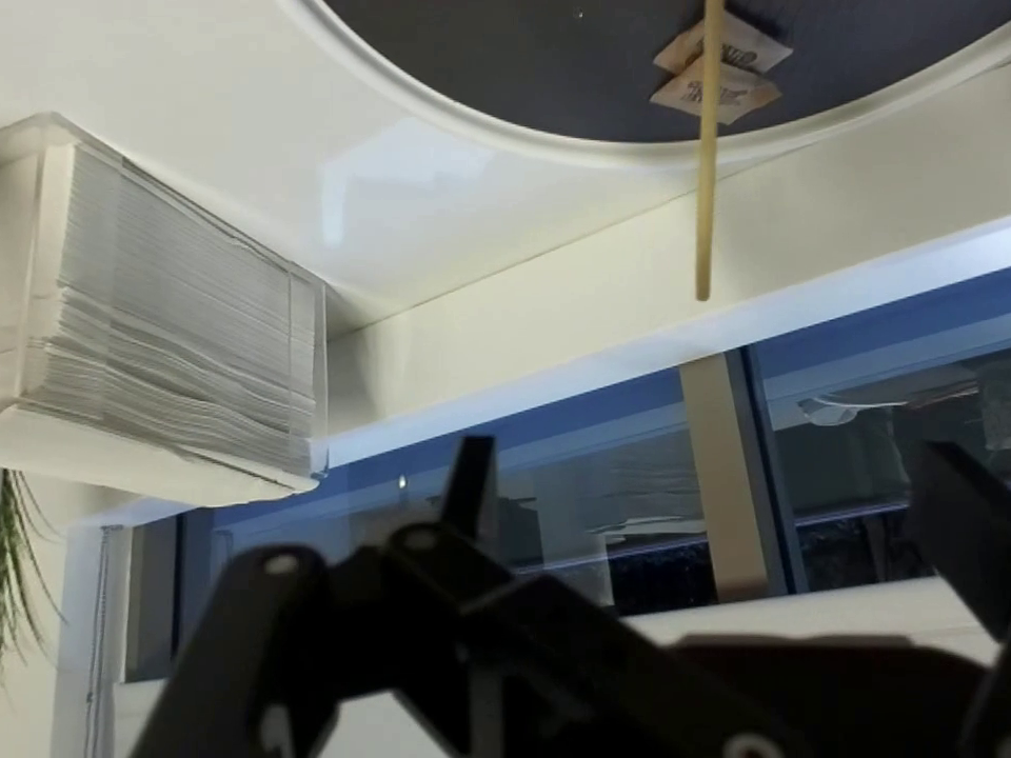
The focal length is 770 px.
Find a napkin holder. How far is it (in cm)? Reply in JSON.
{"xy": [183, 317], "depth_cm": 52.6}
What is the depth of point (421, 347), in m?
0.73
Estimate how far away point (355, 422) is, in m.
0.77
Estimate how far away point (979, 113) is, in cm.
50.4
